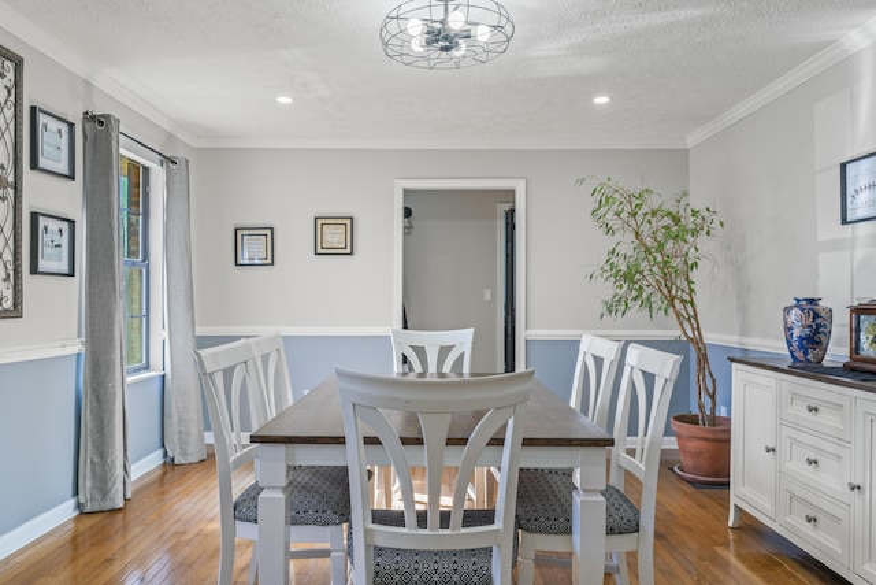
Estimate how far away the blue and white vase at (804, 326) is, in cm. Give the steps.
Edge pixels: (808, 297), (808, 363)
Actual size ≈ 30.6 cm
Apparent size = 363 − 297 = 66 px
Focal length ≈ 580 px
Distance from the camera = focal length × actual size ÷ apparent size = 580 × 30.6 ÷ 66 = 268.9 cm
